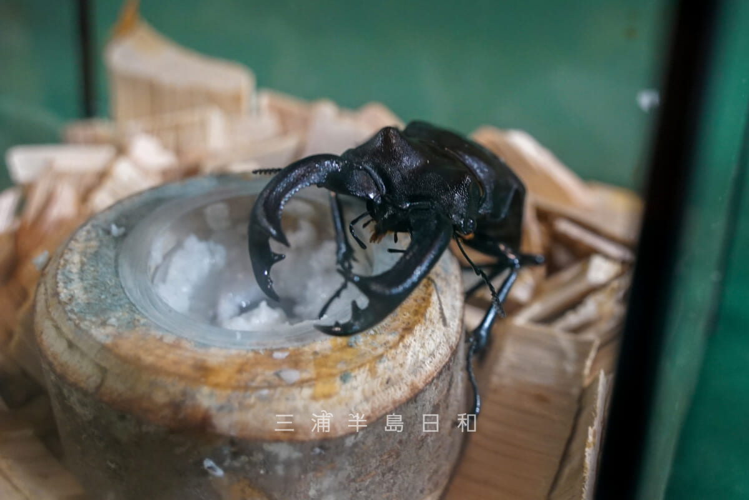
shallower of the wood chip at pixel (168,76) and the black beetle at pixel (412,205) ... the black beetle
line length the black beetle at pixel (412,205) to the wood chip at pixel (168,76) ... 6 inches
